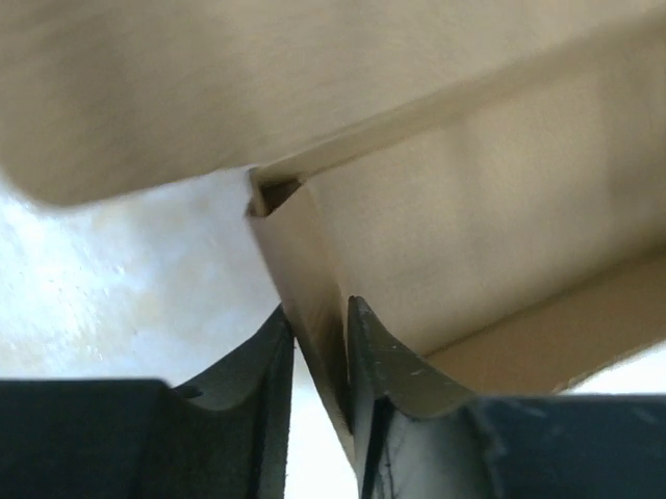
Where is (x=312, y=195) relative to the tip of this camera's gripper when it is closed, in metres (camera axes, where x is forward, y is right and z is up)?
(0.011, -0.004, 0.038)

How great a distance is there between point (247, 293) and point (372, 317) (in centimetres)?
6.1

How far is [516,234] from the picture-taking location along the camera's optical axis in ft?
0.597

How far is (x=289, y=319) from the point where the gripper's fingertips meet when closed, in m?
0.029

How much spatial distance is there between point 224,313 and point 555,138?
144mm

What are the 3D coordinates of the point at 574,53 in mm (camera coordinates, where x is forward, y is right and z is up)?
(159, 85, 69)

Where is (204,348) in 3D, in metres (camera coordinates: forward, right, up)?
(0.172, -0.049, -0.038)

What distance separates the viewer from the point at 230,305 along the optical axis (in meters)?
0.169

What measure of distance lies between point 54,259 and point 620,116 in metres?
0.219

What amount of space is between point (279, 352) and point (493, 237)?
115mm

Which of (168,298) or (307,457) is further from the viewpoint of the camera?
(307,457)

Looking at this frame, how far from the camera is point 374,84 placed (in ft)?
0.421

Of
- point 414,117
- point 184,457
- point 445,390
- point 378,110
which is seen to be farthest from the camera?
point 414,117

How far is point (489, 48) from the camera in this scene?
0.137 meters

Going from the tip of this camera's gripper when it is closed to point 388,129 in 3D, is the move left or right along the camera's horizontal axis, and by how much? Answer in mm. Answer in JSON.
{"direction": "right", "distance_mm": 22}

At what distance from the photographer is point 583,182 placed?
0.600 feet

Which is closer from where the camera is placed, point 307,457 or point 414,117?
point 414,117

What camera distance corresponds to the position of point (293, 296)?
0.125 meters

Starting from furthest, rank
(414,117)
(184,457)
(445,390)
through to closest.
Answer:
(414,117)
(445,390)
(184,457)

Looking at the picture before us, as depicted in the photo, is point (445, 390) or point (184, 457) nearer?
point (184, 457)

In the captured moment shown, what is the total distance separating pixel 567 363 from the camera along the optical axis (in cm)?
16.9

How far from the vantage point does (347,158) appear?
6.29 inches

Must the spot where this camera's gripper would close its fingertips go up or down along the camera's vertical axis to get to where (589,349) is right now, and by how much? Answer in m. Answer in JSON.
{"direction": "down", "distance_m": 0.019}

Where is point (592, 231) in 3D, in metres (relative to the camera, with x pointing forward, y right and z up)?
(0.190, 0.109, 0.008)

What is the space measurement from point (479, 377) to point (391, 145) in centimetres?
9.3

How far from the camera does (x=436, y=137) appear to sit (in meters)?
0.165

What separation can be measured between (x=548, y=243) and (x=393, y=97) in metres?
0.099
